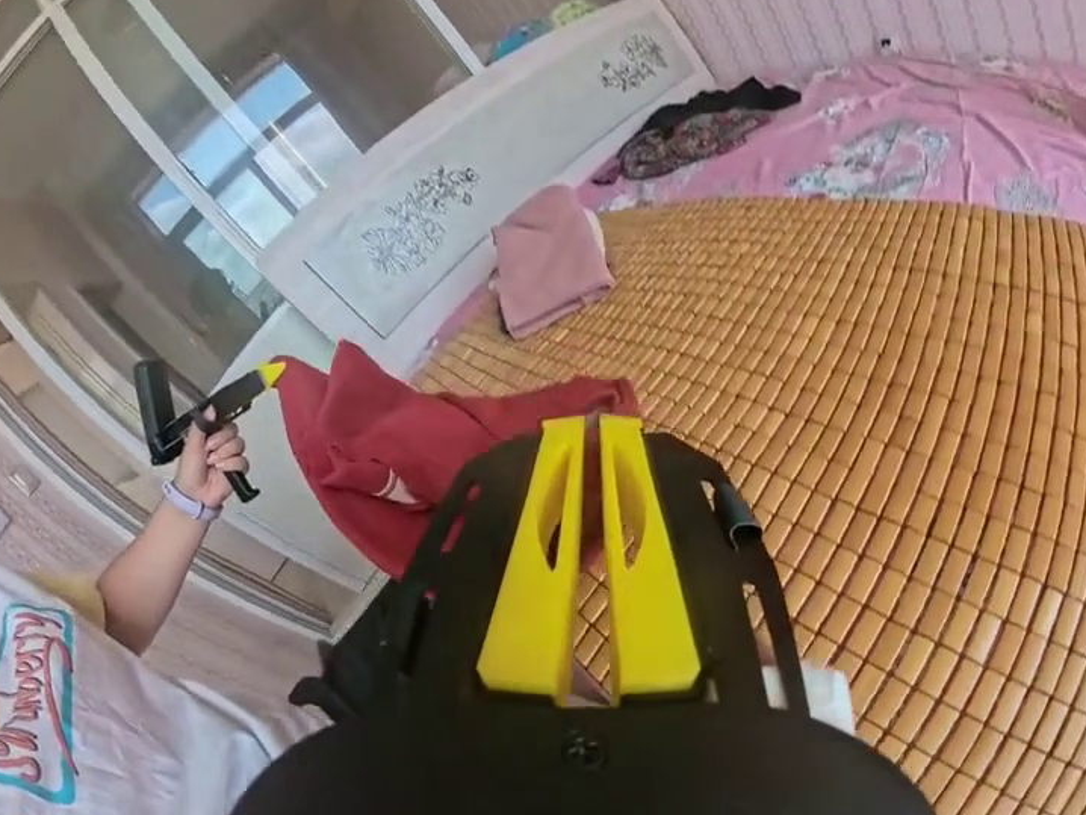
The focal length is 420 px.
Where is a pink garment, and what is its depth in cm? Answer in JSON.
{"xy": [548, 250], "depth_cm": 85.0}
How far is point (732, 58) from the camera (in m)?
1.37
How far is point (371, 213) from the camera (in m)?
1.02
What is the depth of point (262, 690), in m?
0.94
